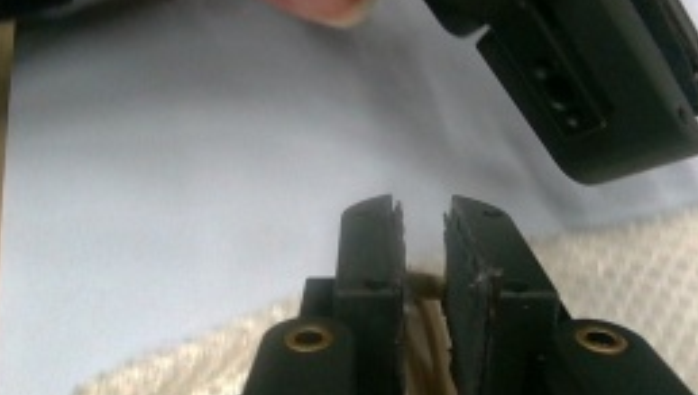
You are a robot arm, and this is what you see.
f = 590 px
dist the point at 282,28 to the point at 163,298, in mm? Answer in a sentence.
The Euclidean distance from the point at 282,28 to the point at 163,298 measures 90 mm.
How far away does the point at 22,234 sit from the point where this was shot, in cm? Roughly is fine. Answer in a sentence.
The range from the camera to the point at 22,234 is 15 cm.
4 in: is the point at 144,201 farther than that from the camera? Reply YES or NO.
YES
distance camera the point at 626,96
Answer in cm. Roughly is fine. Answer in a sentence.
The camera is separated from the point at 626,96 by 10 cm.
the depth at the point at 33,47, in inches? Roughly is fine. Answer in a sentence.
Relative to the camera, the point at 33,47 sits at a depth of 7 in.
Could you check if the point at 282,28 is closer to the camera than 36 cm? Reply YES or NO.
YES
